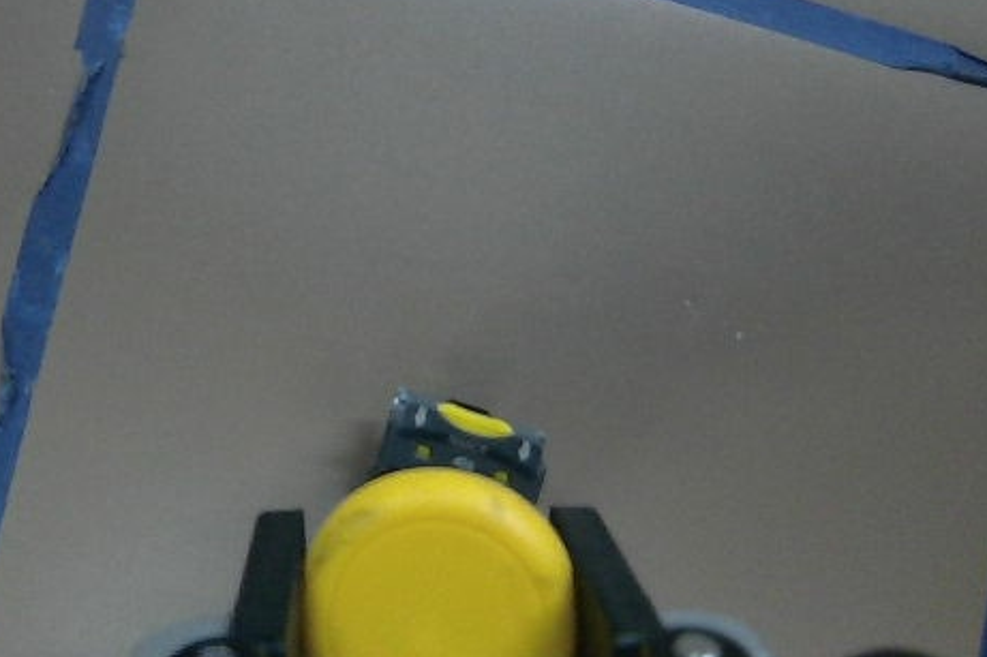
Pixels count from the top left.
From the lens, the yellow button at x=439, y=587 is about 12.8cm away.
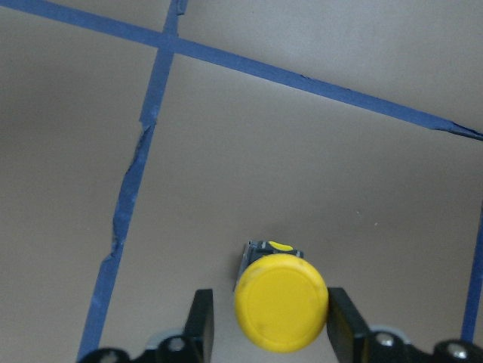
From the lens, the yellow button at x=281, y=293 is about 13.9cm away.
